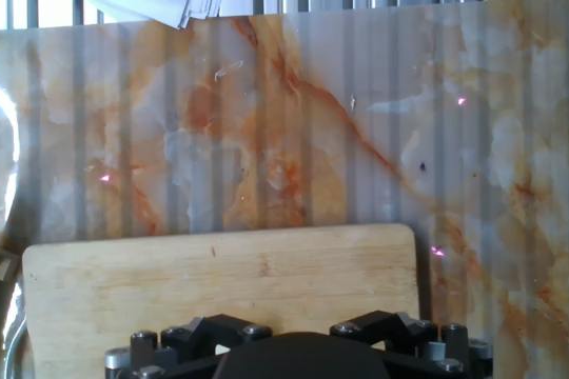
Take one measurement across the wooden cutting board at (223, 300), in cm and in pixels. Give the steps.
True span ≈ 33.3 cm
Edge pixels: (26, 314), (417, 288)
Span in pixels = √((417 - 26)² + (314 - 288)²) = 392 px
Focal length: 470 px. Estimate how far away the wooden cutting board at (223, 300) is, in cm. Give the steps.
Depth = focal length · true span / span in pixels = 470 · 33.3 / 392 = 39.9 cm
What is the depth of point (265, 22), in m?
0.42
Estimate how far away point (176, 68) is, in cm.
42.2
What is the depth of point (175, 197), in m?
0.42
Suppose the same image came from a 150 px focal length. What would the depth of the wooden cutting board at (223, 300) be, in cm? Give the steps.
Depth = focal length · true span / span in pixels = 150 · 33.3 / 392 = 12.7 cm
